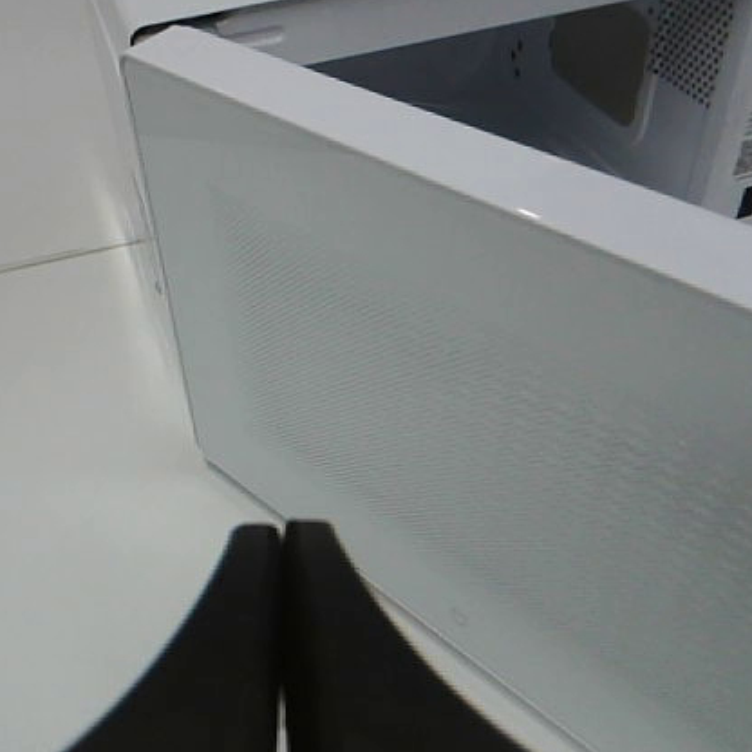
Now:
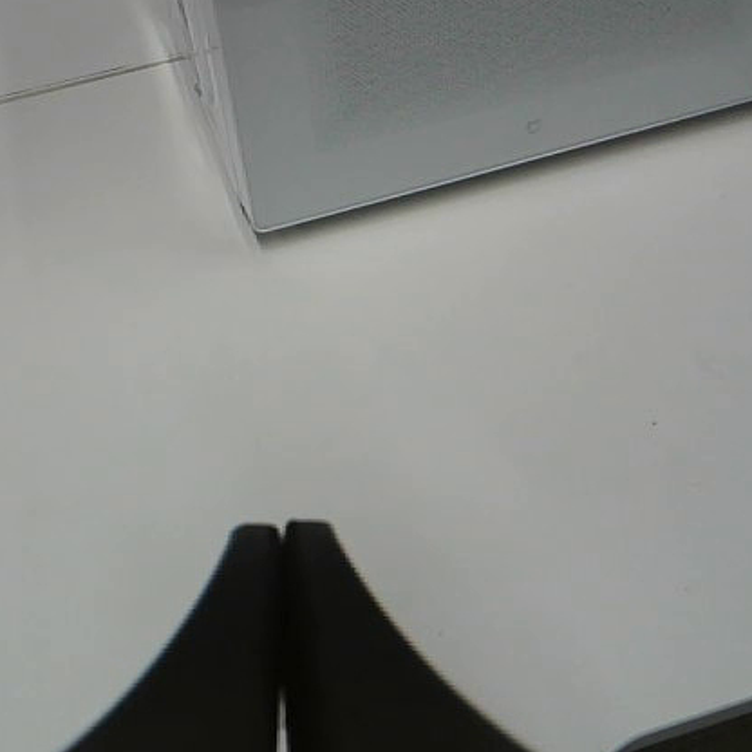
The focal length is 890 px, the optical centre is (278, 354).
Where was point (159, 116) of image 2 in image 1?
[116, 306]
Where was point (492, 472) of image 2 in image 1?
out of view
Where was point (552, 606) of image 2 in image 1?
out of view
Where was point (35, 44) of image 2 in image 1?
out of view
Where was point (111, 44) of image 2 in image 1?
[66, 221]
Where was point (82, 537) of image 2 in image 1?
out of view
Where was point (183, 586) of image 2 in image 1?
out of view
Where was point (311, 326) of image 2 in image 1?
hidden
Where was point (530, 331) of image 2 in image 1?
hidden
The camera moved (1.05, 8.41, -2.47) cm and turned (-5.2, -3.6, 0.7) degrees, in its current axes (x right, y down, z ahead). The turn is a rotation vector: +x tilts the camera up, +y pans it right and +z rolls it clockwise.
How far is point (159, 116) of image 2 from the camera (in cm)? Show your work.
Same point in image 1: (116, 306)
Lens distortion: small
Corrected for the turn = (116, 306) rotated by (5.2, 3.6, -0.7) degrees = (171, 227)
Shift in y = 227 - 116 = 111 px
Pixels from centre = 227 - 354 = -127 px
Depth = (focal length * move down - pixels from centre * move ahead) / shift = (890 * 8.41 - (-127) * (-2.47)) / 111 = (7484.9 - 313.69) / 111 = 7171.21 / 111 = 64.6 cm
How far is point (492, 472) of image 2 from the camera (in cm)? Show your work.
Same point in image 1: out of view, so can't triangulate
Depth ≈ 41.1 cm
